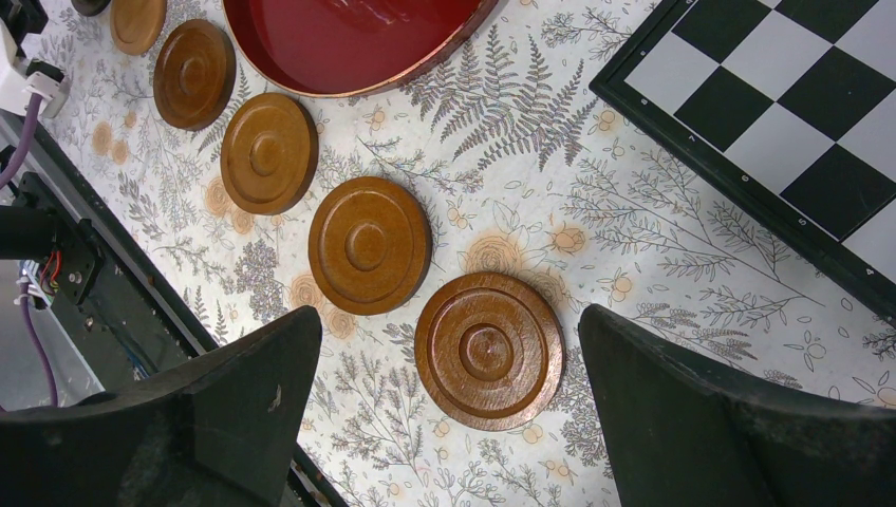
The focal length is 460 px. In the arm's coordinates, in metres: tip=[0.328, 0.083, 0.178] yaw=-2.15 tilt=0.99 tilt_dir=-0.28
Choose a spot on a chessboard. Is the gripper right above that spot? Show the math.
Chessboard: pixel (803, 116)
Where the gripper would land: (560, 297)
Offset right in the picture: about 0.133 m
Offset up in the picture: about 0.096 m
Picture right, in the arm's axes = (cos(yaw), sin(yaw)) = (cos(-2.15), sin(-2.15)) = (-0.547, -0.837)
Picture up, in the arm's axes = (-sin(yaw), cos(yaw)) = (0.837, -0.547)
Move = offset right * picture right + offset up * picture up = 0.133 * (-0.547, -0.837) + 0.096 * (0.837, -0.547) = (0.008, -0.164) m
New position = tip + move = (0.328, 0.083) + (0.008, -0.164) = (0.336, -0.081) m
Length of the move = sqrt(0.008^2 + (-0.164)^2) = 0.164 m
Lined up (within 0.02 m)? 0.164 >= 0.02, so no
